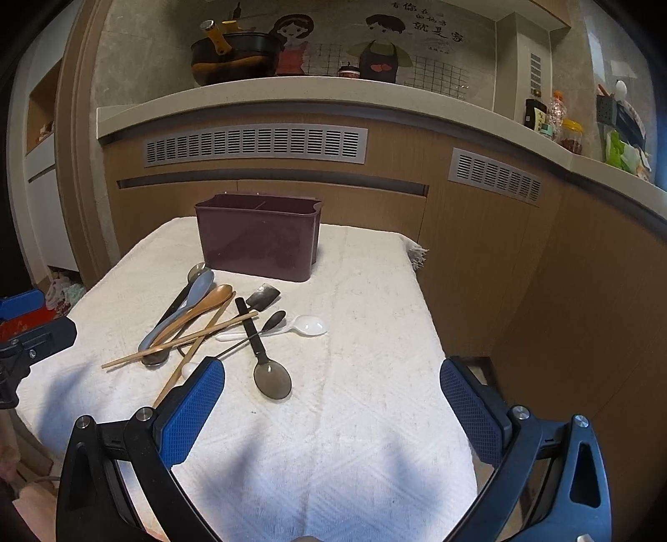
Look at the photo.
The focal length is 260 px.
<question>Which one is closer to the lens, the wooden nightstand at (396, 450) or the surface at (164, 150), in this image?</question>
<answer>not in this picture</answer>
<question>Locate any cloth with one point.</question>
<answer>(354, 437)</answer>
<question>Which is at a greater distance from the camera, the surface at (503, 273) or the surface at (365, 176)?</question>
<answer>the surface at (503, 273)</answer>
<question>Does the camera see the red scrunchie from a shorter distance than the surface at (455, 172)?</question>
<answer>can't see any red scrunchie</answer>
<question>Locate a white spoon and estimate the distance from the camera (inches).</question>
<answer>(309, 324), 11 inches</answer>
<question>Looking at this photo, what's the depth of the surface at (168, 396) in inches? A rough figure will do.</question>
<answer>3 inches</answer>
